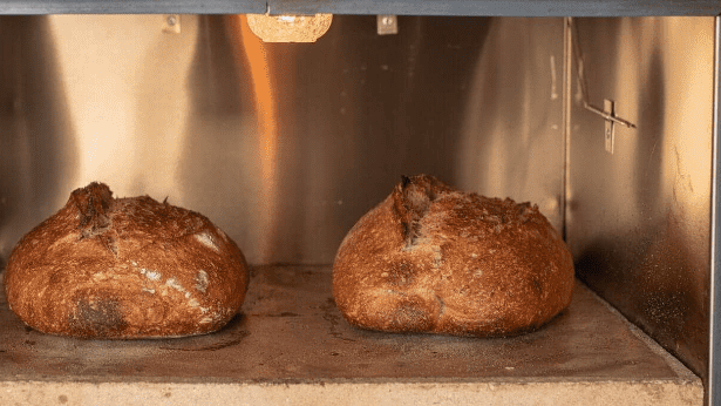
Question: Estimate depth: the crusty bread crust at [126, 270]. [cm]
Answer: It's roughly 107.8 centimeters from the lens.

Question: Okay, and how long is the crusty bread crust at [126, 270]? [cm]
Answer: About 16.2 centimeters.

